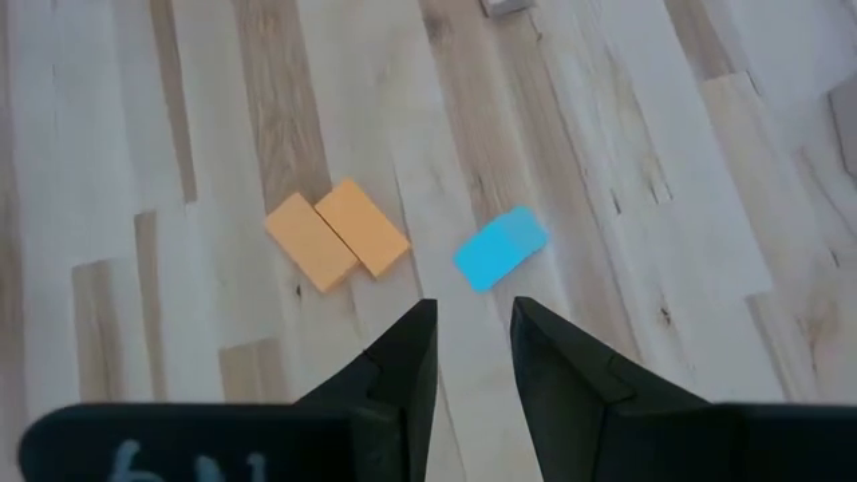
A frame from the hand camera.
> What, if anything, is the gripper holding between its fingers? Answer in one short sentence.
The gripper isn't holding anything; its fingers are open and empty.
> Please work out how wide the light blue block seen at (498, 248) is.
3.1 cm
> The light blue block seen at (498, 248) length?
5.9 cm
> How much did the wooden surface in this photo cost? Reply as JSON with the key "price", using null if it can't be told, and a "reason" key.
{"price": null, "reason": "The photo doesn't show what the wooden surface cost."}
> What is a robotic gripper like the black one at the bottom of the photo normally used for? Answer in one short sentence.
It is normally used for grasping, picking up and moving objects.
